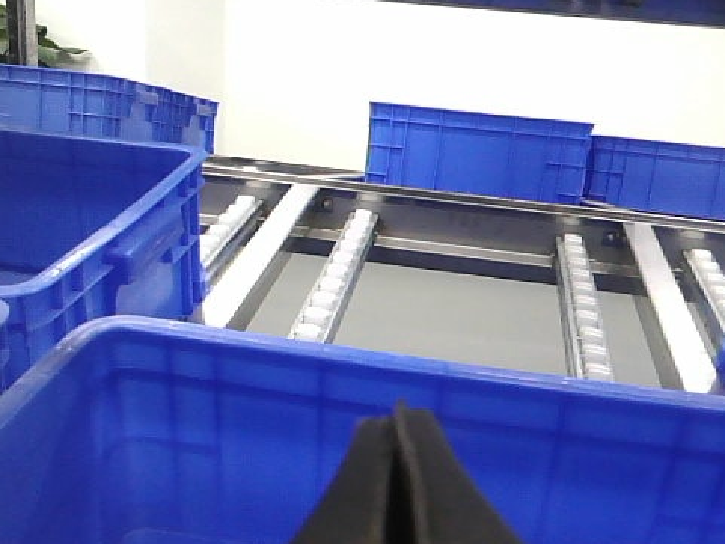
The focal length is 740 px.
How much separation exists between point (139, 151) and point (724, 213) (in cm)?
118.6

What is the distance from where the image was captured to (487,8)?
5.348ft

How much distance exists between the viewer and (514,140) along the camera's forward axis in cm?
124.8

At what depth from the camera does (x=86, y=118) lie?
138.8 centimetres

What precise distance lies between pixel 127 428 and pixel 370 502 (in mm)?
407

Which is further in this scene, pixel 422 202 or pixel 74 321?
pixel 422 202

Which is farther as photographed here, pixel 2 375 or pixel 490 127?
pixel 490 127

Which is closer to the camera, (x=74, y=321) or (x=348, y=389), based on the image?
(x=348, y=389)

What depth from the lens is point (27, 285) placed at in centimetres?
46.8

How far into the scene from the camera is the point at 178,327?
0.434m

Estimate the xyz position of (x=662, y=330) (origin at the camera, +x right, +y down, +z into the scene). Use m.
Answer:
(0.292, 0.057, 0.711)

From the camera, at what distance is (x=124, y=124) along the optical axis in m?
1.410

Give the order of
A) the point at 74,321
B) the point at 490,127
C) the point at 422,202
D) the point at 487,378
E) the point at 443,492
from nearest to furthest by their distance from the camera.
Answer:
the point at 443,492, the point at 487,378, the point at 74,321, the point at 422,202, the point at 490,127

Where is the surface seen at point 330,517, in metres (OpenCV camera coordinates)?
(-0.004, 0.028, 0.084)

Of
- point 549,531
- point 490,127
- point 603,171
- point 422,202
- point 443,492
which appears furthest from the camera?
point 603,171

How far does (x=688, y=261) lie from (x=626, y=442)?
0.584 m

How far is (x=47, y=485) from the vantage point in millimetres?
400

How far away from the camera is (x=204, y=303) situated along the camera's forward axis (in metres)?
0.739

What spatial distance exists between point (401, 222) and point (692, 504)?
0.646m

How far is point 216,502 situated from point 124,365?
110 millimetres

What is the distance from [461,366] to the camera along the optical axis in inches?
16.16

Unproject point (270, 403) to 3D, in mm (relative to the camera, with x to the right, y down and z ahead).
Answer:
(-54, 77, 438)

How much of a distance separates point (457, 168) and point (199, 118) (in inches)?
28.72
